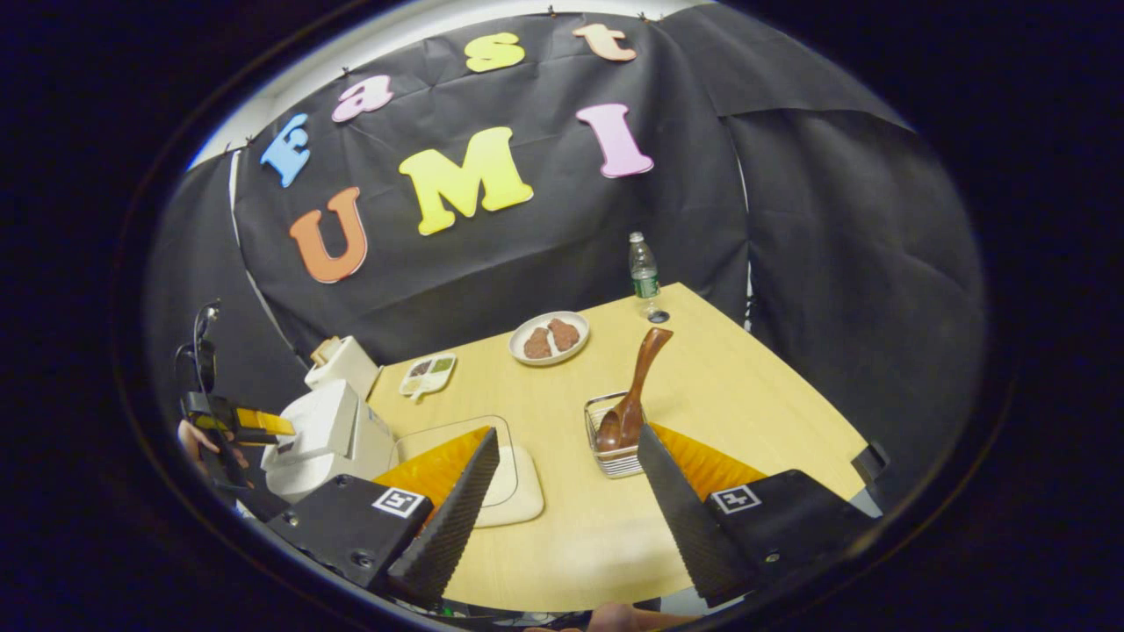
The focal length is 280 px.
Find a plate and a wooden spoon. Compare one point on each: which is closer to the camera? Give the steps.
Plate: pixel (567, 317), depth ≈ 74.7 cm
Wooden spoon: pixel (618, 433), depth ≈ 33.8 cm
Depths: 33.8 < 74.7
Answer: wooden spoon
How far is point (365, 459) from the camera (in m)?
0.293
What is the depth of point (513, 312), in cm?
88.1
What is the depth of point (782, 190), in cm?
57.7
